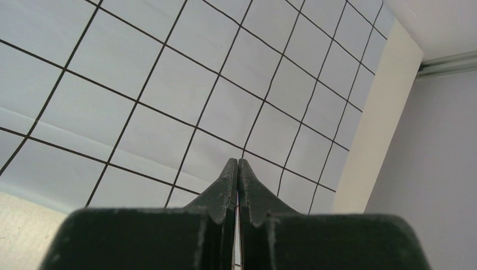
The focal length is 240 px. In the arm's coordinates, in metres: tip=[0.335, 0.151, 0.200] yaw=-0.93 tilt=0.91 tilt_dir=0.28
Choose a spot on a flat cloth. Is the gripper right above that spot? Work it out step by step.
Flat cloth: at (169, 73)
Where the gripper would land: (178, 139)
Gap right in the picture ≈ -0.012 m
Gap up in the picture ≈ 0.086 m
Picture right, in the arm's axes = (cos(yaw), sin(yaw)) = (cos(-0.93), sin(-0.93)) = (0.598, -0.802)
Picture up, in the arm's axes = (-sin(yaw), cos(yaw)) = (0.802, 0.598)
Move = gap right × picture right + gap up × picture up = -0.012 × (0.598, -0.802) + 0.086 × (0.802, 0.598) = (0.062, 0.061) m
Target = tip + move = (0.335, 0.151) + (0.062, 0.061) = (0.397, 0.212) m
Distance to move = √(0.062² + 0.061²) = 0.087 m
Lined up (within 0.02 m)? 0.087 ≥ 0.02, so no
